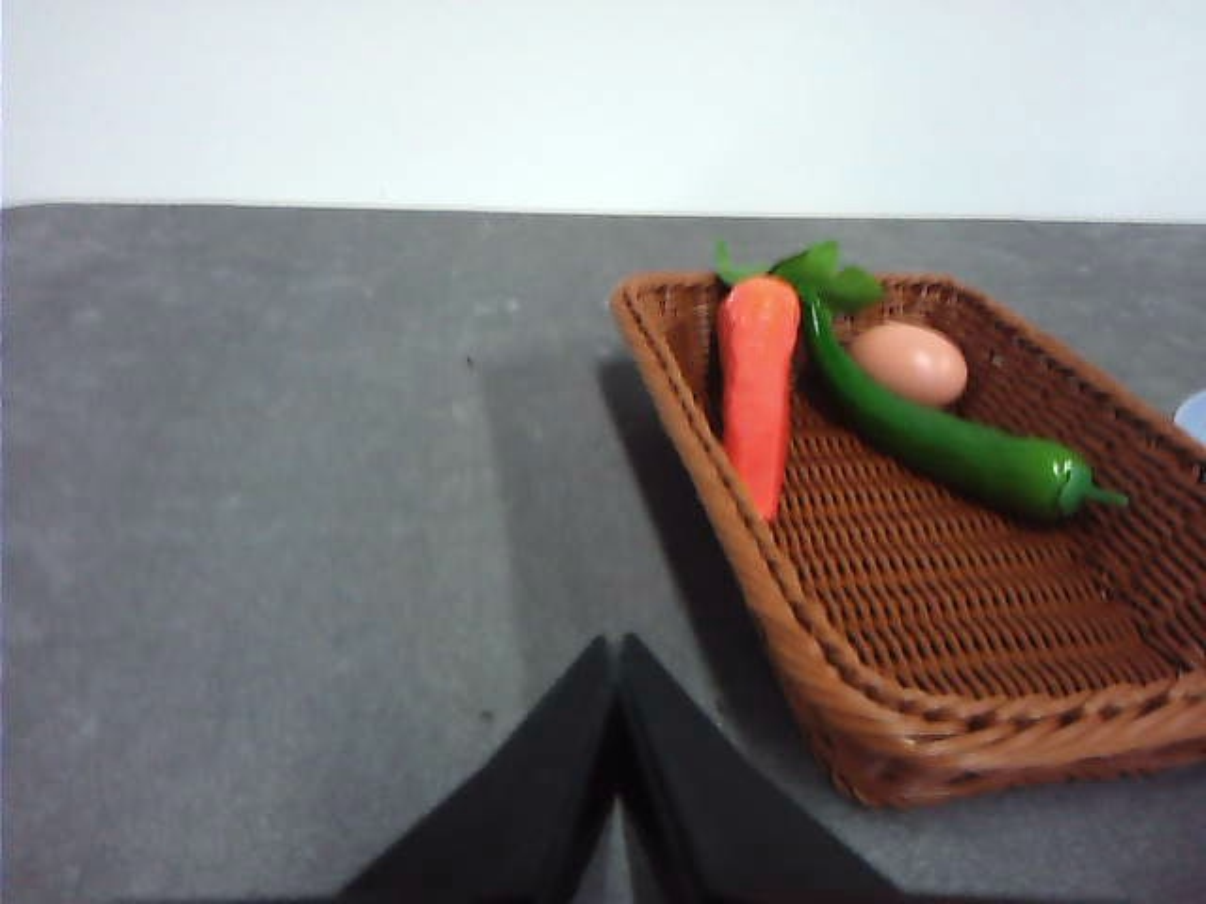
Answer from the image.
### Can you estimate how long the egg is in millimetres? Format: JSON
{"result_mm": 55}

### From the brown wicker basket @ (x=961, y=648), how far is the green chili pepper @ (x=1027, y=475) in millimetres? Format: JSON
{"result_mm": 85}

